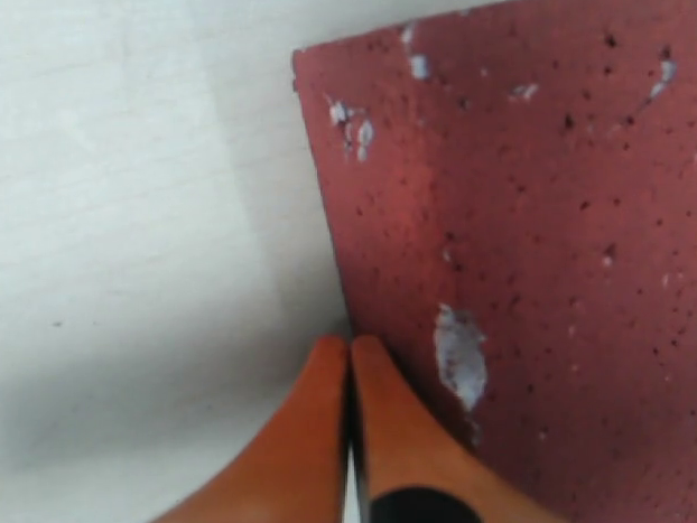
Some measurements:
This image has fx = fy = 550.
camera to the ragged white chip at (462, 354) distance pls roughly 0.09 meters
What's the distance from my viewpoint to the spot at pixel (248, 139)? roughly 0.11 meters
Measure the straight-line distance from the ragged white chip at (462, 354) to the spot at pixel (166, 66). roughly 0.08 meters
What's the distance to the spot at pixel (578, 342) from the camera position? roughly 0.10 meters
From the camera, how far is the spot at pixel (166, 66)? roughly 0.10 meters
